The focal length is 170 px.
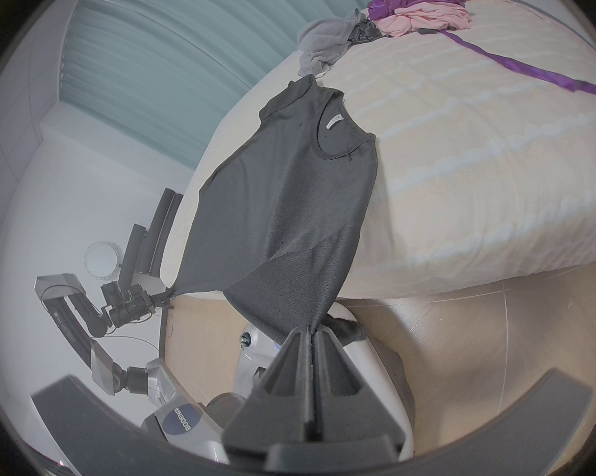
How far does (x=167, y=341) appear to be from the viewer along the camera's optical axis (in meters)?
1.835

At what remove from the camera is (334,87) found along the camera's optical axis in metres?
0.292

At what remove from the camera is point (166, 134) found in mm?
1748

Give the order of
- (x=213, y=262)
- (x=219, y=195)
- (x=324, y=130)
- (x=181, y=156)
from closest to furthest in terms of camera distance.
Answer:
(x=324, y=130) < (x=213, y=262) < (x=219, y=195) < (x=181, y=156)

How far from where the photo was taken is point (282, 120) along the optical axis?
0.350m

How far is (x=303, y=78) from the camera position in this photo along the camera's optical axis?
13.49 inches

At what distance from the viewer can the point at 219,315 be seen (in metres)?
1.164

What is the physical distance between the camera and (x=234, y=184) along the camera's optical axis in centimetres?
40.4

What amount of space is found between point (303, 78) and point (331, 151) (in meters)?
0.316

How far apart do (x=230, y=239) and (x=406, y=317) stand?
506 mm

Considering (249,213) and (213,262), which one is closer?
(249,213)

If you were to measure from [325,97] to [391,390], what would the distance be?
0.550 metres

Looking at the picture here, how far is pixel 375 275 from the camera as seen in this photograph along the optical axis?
0.586ft

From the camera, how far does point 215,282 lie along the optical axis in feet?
1.006

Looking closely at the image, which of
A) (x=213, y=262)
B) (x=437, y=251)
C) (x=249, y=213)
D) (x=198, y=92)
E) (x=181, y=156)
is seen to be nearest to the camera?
(x=437, y=251)

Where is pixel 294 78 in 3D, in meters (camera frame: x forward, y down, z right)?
(0.485, -0.563, -0.020)

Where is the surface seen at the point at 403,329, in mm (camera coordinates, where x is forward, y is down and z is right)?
(416, 266, 300)

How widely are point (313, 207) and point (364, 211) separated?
0.063 meters

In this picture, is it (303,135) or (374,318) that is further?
(374,318)

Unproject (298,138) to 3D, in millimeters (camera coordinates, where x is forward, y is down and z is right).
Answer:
(263, -164, 0)

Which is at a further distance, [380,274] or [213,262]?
[213,262]

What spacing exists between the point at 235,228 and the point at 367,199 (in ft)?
0.819

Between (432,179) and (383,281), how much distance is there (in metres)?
0.124
